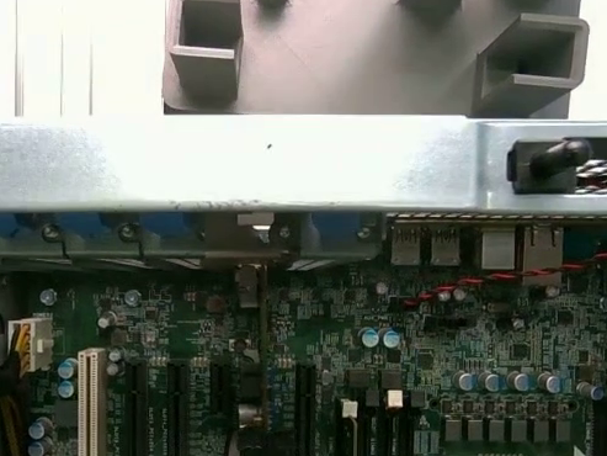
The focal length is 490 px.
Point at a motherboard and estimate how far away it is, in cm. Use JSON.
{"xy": [461, 396], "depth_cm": 23.2}
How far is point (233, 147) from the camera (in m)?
0.084
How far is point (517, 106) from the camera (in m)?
0.232
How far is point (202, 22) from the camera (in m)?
0.222
